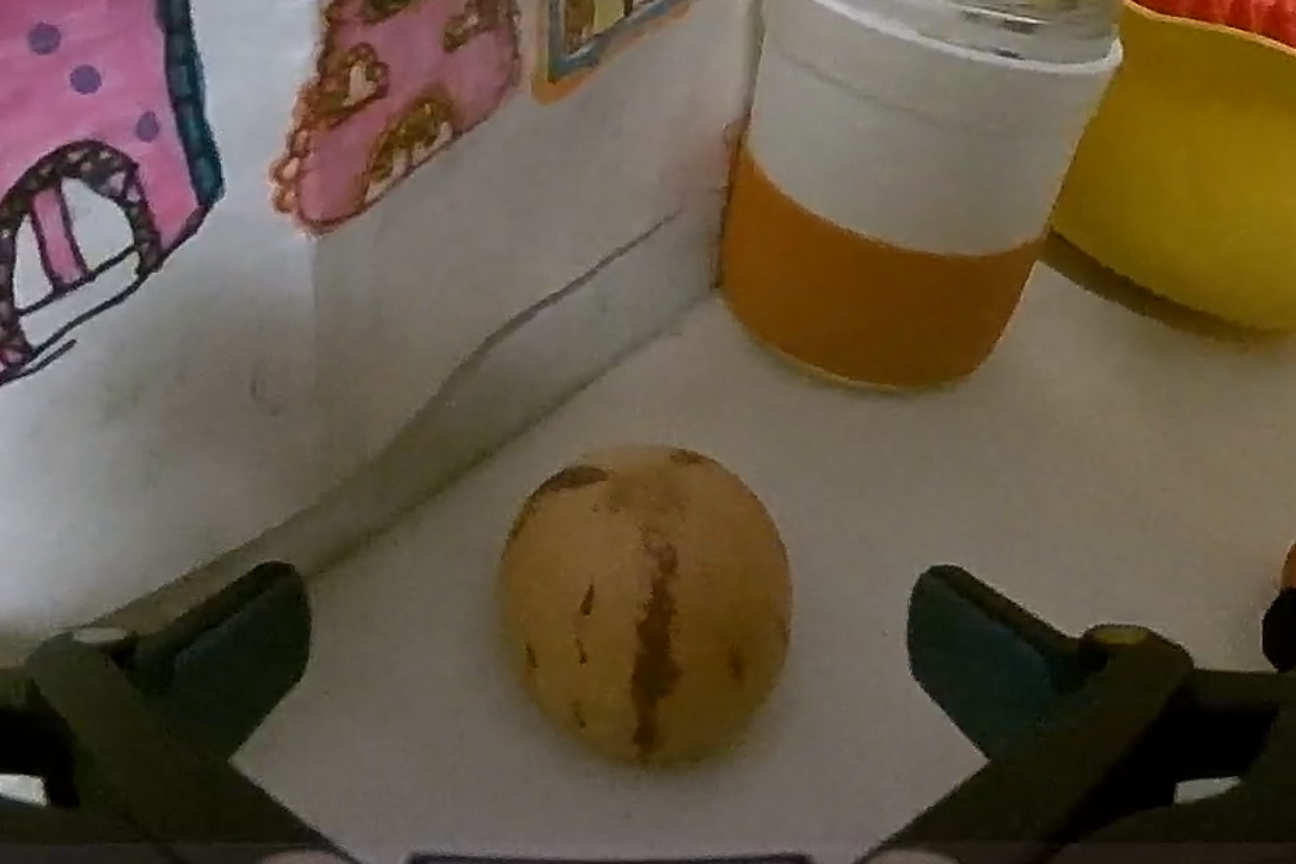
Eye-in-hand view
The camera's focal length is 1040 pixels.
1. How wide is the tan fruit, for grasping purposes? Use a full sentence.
The tan fruit is approximately 0.046m in width.
